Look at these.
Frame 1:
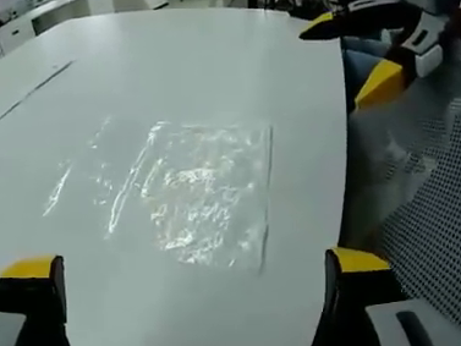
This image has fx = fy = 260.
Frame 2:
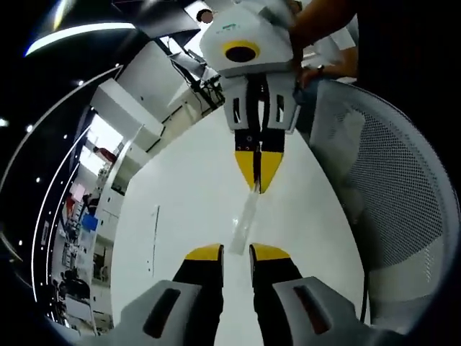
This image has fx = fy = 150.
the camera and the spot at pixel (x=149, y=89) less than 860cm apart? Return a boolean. true
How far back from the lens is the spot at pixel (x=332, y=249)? approximately 19.8cm
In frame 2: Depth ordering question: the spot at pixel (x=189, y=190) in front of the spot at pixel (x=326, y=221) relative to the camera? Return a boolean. false
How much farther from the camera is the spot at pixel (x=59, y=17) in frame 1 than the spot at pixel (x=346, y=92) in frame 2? 205.2cm
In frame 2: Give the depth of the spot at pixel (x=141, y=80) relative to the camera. approximately 360.4cm
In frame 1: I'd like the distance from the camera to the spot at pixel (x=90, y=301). approximately 16.8cm
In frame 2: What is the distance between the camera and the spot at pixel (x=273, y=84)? approximately 12.3cm
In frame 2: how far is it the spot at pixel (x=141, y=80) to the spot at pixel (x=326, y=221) approximately 558.7cm
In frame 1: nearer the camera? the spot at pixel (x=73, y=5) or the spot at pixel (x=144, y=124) the spot at pixel (x=144, y=124)
